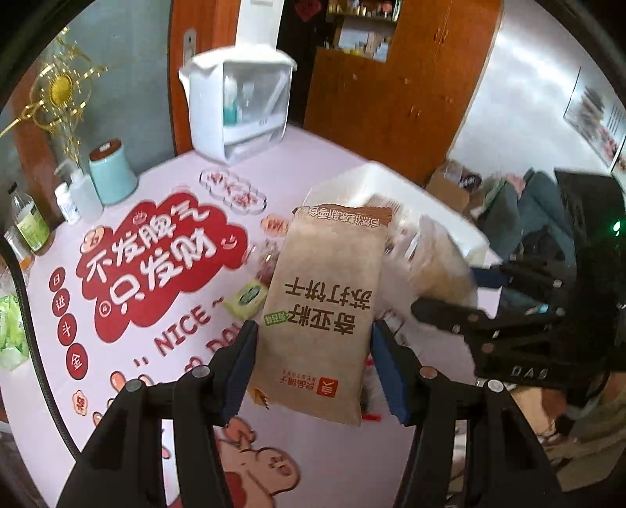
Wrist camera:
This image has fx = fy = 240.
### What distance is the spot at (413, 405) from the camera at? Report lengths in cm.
6.4

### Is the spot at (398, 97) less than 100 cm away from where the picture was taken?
no

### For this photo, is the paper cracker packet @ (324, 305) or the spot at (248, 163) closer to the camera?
paper cracker packet @ (324, 305)

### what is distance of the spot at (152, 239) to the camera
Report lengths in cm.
37.8

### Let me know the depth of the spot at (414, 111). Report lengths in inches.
56.3

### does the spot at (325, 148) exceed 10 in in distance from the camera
yes

